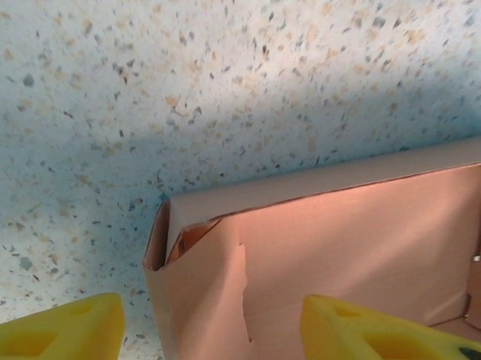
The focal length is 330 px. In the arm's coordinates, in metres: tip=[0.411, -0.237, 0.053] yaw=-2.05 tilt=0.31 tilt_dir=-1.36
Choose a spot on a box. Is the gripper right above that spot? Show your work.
Box: at (379, 233)
Spot straight below the gripper: (209, 304)
Gap right in the image ≈ 0.085 m
Gap up in the image ≈ -0.002 m
Image right, in the arm's axes = (cos(yaw), sin(yaw)) = (cos(-2.05), sin(-2.05)) = (-0.461, -0.887)
Image up, in the arm's axes = (-sin(yaw), cos(yaw)) = (0.887, -0.461)
Move = gap right × image right + gap up × image up = 0.085 × (-0.461, -0.887) + (-0.002) × (0.887, -0.461) = (-0.041, -0.074) m
Goal = tip + move = (0.411, -0.237) + (-0.041, -0.074) = (0.370, -0.311) m
Distance to move = √((-0.041)² + (-0.074)²) = 0.085 m
Lined up (within 0.02 m)? 0.085 ≥ 0.02, so no
